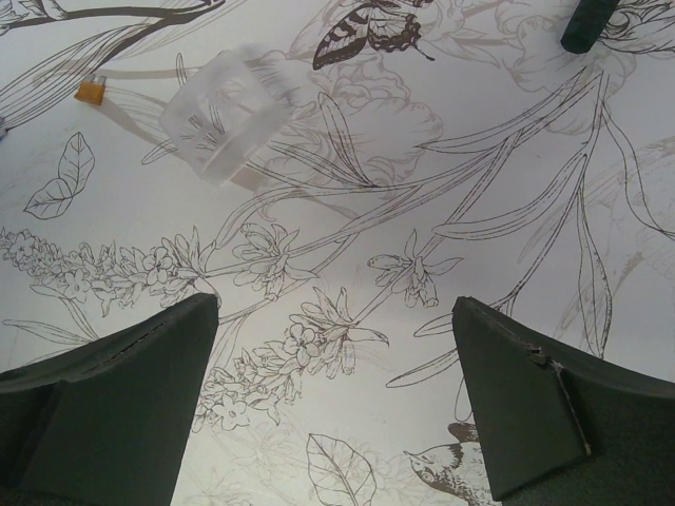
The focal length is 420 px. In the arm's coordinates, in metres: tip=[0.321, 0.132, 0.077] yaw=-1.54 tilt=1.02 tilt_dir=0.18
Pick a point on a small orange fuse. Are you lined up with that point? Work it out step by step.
Small orange fuse: at (92, 89)
Where the gripper would land if lowered straight down: (363, 305)
Error right in the picture ≈ -0.178 m
Error up in the picture ≈ 0.142 m
Picture right, in the arm's axes = (cos(yaw), sin(yaw)) = (cos(-1.54), sin(-1.54)) = (0.031, -1.000)
Picture up, in the arm's axes = (-sin(yaw), cos(yaw)) = (1.000, 0.031)
Move = error right × picture right + error up × picture up = -0.178 × (0.031, -1.000) + 0.142 × (1.000, 0.031) = (0.136, 0.182) m
New position = tip + move = (0.321, 0.132) + (0.136, 0.182) = (0.457, 0.314) m
Length of the move = √(0.136² + 0.182²) = 0.227 m
Lined up (within 0.02 m)? 0.227 ≥ 0.02, so no
